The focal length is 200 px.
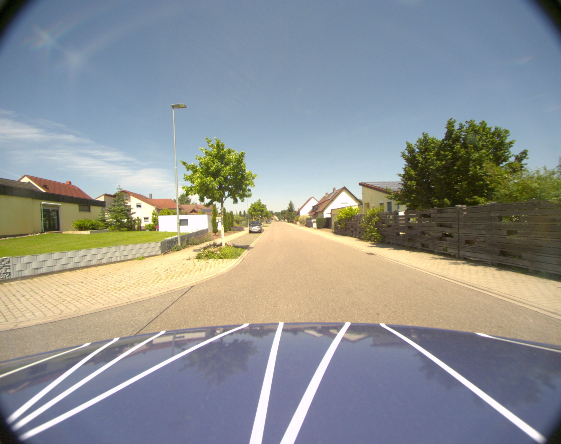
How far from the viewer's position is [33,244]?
452 inches

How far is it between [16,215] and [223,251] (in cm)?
1566

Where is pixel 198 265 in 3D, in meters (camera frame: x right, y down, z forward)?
(-3.24, 1.62, 7.69)

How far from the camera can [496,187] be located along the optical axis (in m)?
5.54

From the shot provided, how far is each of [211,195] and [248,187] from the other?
193 cm

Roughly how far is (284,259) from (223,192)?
4.38m

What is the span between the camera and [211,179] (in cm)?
903

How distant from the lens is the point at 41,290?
5.42 meters

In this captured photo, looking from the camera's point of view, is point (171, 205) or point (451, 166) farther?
point (171, 205)

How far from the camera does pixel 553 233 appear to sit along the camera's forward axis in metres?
4.95

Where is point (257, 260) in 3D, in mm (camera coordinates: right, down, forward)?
(-1066, 1588, 8776)

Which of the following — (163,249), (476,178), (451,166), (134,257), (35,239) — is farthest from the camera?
(35,239)

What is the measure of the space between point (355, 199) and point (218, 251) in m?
39.2

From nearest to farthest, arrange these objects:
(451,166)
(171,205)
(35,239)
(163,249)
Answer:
(451,166) → (163,249) → (35,239) → (171,205)

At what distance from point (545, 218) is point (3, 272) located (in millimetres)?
14218

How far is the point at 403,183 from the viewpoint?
28.5 feet

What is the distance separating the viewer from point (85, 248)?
1120 cm

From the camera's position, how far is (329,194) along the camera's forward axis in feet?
174

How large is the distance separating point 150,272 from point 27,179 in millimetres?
42834

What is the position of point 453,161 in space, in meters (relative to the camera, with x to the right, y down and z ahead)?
(6.33, -2.30, 7.27)

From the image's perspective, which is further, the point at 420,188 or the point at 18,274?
the point at 420,188

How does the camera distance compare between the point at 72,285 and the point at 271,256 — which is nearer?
the point at 72,285

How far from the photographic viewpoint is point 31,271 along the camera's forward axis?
5.98 metres
